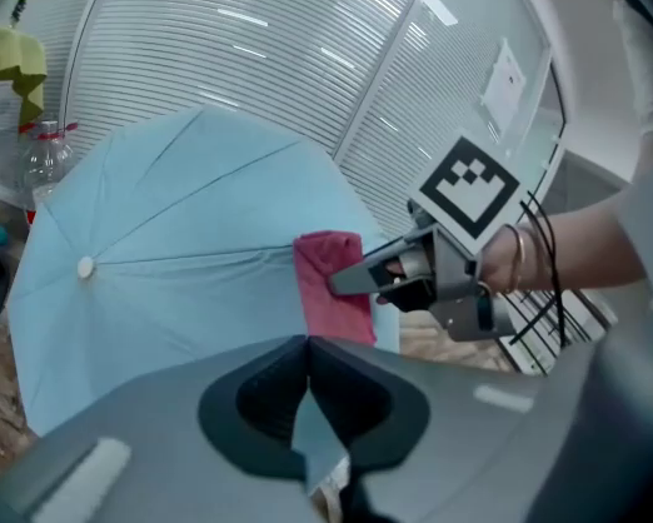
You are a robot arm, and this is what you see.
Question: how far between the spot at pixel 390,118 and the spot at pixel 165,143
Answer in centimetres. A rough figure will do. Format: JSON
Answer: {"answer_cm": 80}

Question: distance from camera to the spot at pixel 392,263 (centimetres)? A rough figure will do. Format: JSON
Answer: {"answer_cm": 17}

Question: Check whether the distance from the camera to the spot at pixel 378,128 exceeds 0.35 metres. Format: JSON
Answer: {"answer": true}

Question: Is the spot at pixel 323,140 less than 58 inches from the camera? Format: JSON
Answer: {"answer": true}

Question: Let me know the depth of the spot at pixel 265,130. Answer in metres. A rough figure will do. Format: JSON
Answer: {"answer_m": 0.31}

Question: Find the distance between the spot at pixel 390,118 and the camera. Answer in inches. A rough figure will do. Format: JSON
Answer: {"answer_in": 25}

